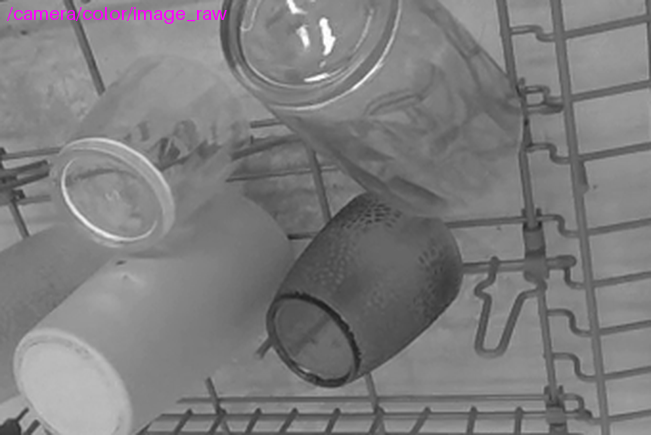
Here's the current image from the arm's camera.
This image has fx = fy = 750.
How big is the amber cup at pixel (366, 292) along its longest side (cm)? 9.6cm
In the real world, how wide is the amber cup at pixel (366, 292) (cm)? 6.3cm
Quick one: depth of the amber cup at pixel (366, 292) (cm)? 32.4cm
